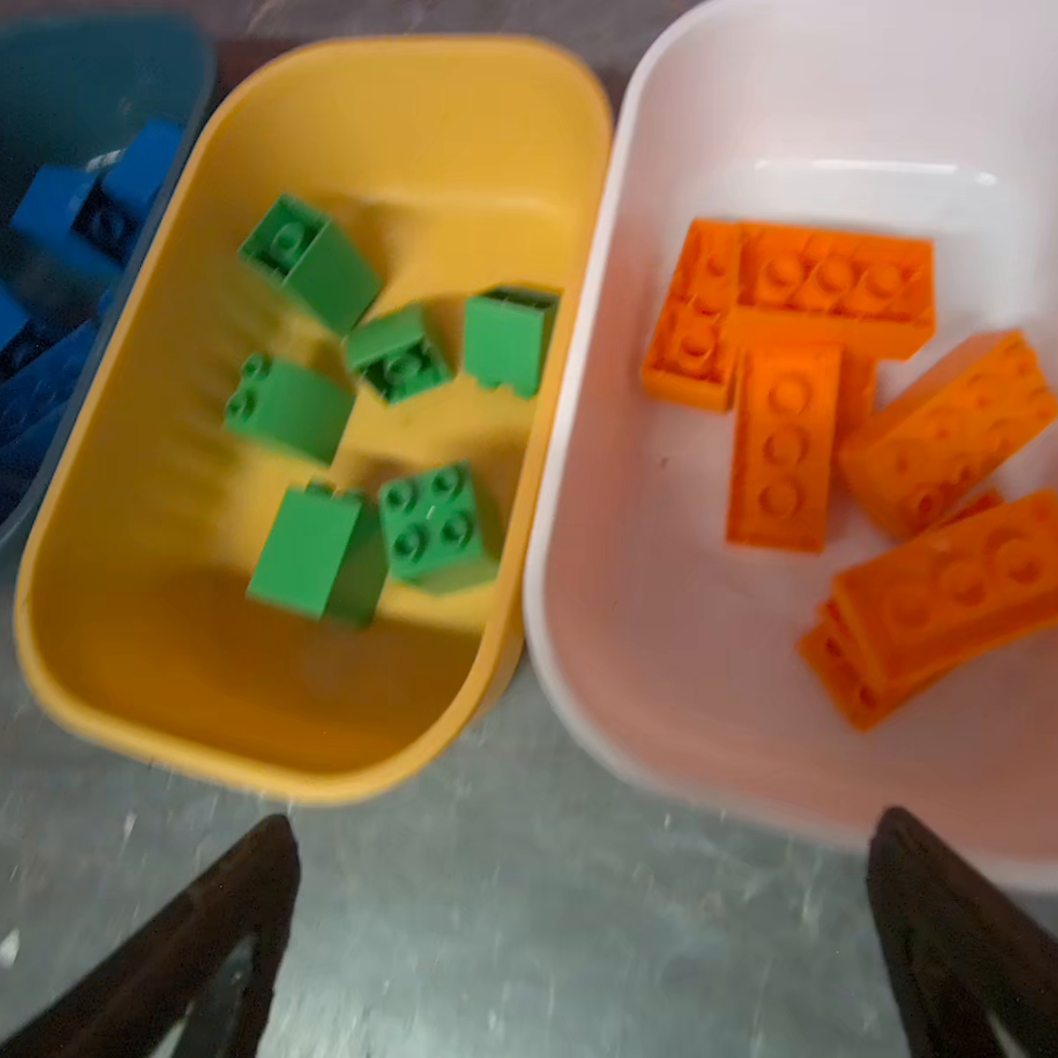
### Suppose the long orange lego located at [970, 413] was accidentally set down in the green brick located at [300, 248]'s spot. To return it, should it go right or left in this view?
Right

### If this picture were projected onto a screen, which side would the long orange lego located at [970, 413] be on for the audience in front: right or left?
Right

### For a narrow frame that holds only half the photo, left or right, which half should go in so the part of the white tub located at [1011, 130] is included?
Right

